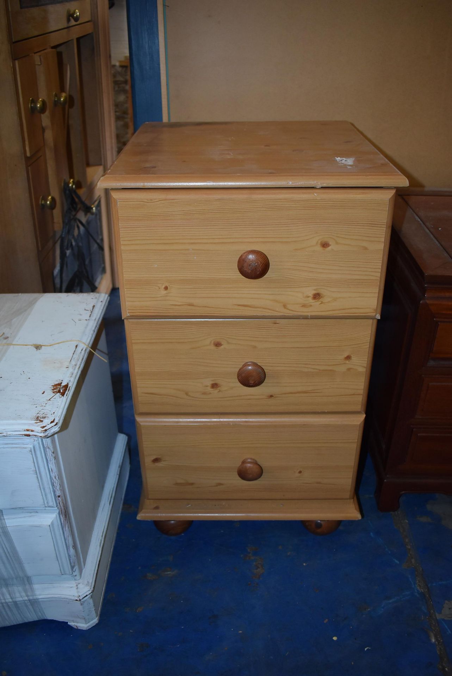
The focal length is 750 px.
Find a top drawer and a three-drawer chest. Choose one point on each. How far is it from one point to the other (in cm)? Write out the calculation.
Top drawer: pixel (237, 224), depth ~ 115.0 cm
Three-drawer chest: pixel (252, 314), depth ~ 122.0 cm
Offset across the image ~ 13.8 cm
Depth offset = 122.0 - 115.0 = 7.0 cm
Total distance = sqrt(offset across the image**2 + depth offset**2) = sqrt(13.8**2 + 7.0**2) = 15.5 cm
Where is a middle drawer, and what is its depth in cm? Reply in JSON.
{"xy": [229, 354], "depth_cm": 126.9}
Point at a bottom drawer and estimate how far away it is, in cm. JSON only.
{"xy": [256, 441], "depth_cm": 136.3}
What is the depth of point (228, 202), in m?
1.133
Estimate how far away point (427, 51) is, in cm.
154.1
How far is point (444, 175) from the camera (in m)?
1.664
